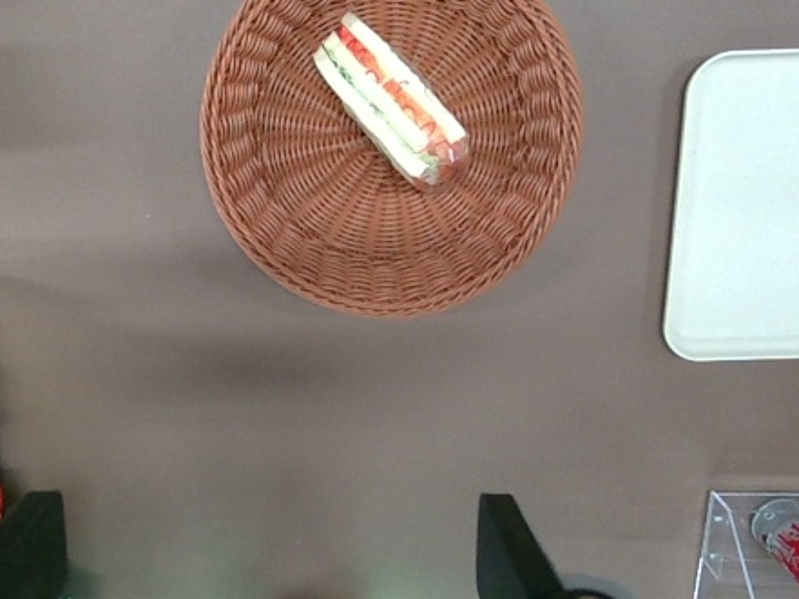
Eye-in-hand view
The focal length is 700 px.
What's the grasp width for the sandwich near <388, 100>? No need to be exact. 5 centimetres
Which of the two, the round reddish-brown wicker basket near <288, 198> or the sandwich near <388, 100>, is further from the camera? the round reddish-brown wicker basket
